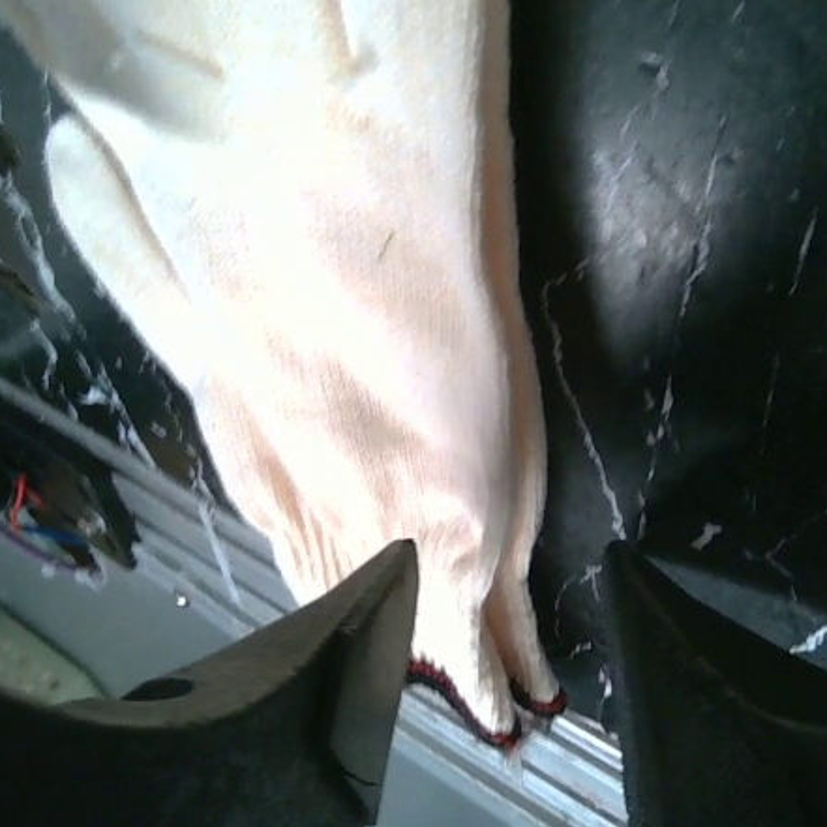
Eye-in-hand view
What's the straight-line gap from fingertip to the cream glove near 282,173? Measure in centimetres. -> 8.2 cm
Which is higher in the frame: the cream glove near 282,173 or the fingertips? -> the cream glove near 282,173
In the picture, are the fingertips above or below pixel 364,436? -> below
